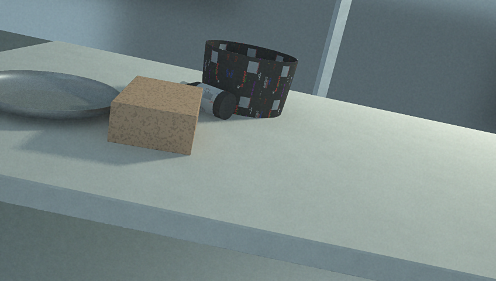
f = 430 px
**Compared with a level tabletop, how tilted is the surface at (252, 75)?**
Approximately 86°

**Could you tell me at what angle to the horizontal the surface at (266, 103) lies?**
Approximately 84°

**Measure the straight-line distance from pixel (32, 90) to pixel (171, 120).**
Approximately 27.9 cm

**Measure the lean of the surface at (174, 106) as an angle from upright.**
Approximately 90°

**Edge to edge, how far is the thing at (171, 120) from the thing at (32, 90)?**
Approximately 1.0 cm

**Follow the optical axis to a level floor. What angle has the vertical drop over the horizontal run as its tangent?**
Approximately 19°

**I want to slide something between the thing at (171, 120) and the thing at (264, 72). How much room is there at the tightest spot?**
Approximately 8.1 cm

